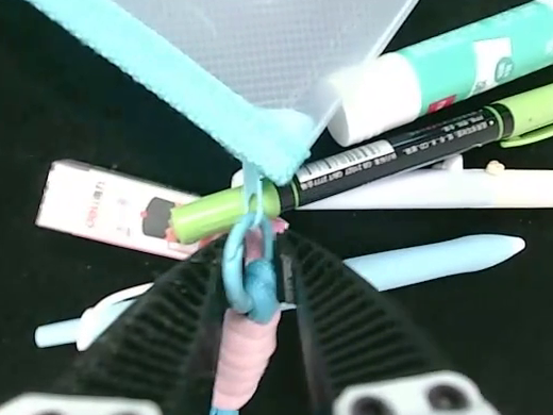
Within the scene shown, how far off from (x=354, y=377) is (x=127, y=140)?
8.5cm

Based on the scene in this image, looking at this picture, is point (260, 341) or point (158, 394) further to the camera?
point (260, 341)

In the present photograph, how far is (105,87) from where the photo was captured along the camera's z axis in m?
0.128

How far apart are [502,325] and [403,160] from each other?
0.076 metres

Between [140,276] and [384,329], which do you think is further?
[140,276]

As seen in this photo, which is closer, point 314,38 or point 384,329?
point 384,329

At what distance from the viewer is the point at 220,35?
0.430 feet

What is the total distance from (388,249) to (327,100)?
2.10 inches

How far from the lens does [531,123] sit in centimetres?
14.4

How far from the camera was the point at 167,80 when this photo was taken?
108 millimetres

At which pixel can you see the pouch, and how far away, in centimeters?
(251, 18), 13.2 centimeters

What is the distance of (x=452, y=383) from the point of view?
8.0 cm

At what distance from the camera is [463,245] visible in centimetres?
15.5

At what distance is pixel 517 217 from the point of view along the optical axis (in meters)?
0.160

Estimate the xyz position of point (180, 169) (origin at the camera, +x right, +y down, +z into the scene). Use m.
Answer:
(-0.027, -0.011, 0.135)

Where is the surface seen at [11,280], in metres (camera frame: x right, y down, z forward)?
(-0.070, 0.019, 0.131)

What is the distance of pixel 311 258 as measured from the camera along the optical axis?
118 mm

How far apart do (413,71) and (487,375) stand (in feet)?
0.358
